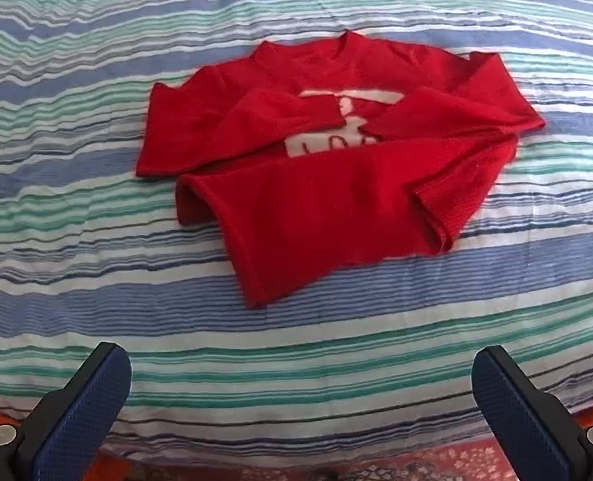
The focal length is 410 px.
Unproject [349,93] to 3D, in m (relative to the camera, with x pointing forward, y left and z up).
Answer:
(0.484, -0.066, 0.183)

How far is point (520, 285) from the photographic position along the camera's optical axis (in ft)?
1.030

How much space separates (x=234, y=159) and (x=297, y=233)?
0.122 metres

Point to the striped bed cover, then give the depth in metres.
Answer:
(38, 163), 0.448 metres

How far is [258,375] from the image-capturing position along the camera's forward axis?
0.294m

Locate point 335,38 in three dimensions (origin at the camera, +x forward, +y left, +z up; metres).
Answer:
(0.557, -0.058, 0.301)

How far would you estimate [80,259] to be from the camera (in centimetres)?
36.5

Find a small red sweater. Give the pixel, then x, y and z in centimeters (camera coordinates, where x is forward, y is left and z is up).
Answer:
(338, 163), at (38.2, -3.9, 7.3)

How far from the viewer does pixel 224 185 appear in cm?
37.0

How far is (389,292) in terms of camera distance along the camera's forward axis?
32.5 centimetres

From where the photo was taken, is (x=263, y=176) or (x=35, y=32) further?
(x=35, y=32)

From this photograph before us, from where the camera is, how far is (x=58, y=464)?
6.9 centimetres

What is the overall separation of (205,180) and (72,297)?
16.7cm

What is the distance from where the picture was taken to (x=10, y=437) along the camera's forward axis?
0.213 feet

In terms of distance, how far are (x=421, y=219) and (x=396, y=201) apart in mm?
28

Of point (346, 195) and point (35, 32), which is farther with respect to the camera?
point (35, 32)

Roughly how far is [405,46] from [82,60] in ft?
1.684

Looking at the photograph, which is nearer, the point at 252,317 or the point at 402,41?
the point at 252,317

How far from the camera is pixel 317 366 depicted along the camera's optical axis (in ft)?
0.972
